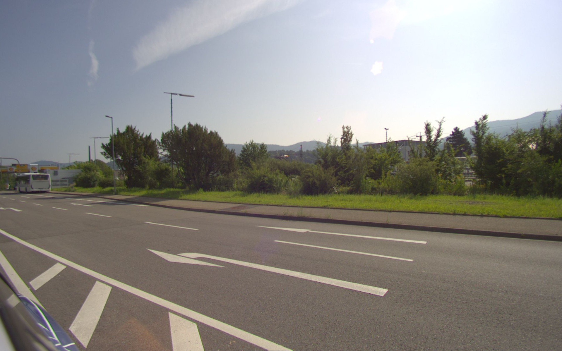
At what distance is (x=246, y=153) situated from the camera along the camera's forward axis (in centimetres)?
5163

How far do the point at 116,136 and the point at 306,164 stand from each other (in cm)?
2535

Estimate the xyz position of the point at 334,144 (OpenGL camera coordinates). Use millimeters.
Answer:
(3977, 2022, -20195)

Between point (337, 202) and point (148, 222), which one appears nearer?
point (148, 222)

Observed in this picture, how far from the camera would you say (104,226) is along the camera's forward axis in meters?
10.0

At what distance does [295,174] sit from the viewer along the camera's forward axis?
2222 centimetres

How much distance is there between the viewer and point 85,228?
9.82 metres

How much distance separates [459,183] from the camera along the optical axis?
1448 cm

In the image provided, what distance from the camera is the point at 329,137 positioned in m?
23.3

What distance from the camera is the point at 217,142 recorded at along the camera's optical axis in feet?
77.8

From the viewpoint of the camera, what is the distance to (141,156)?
111 feet

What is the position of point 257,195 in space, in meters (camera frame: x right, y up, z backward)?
(-1.25, -1.29, -18.67)

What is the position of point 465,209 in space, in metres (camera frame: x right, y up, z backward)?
(6.27, -1.13, -9.69)

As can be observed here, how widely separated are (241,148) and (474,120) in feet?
126

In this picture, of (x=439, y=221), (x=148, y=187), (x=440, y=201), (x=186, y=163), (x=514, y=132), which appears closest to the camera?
(x=439, y=221)

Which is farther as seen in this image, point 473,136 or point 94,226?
point 473,136

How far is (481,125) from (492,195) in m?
5.44

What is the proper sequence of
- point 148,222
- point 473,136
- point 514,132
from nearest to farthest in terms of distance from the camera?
point 148,222 < point 514,132 < point 473,136

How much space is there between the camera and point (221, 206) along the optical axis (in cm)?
1537

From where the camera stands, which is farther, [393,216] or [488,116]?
[488,116]

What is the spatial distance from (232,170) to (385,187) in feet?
43.5

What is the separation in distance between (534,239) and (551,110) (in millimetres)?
11235

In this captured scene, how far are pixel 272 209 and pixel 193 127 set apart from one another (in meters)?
14.7
